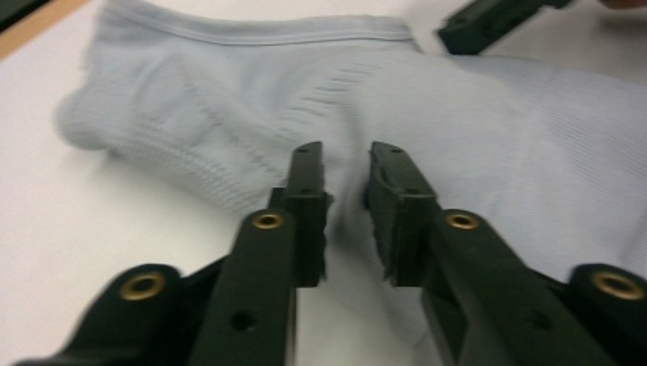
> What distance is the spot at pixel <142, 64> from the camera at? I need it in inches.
about 7.6 in
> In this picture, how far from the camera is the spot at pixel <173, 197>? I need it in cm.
about 18.3 cm
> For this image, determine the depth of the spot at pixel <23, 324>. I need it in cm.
about 15.4 cm
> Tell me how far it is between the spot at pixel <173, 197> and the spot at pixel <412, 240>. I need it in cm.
about 14.6 cm
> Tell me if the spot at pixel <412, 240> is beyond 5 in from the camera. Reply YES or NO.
NO
